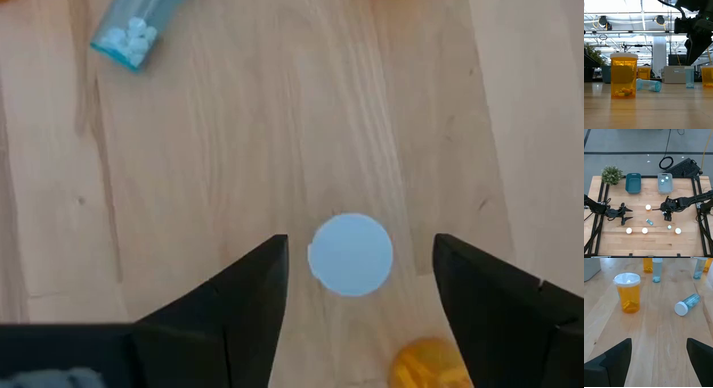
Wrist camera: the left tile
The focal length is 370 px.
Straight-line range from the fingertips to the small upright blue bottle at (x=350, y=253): 9 millimeters.
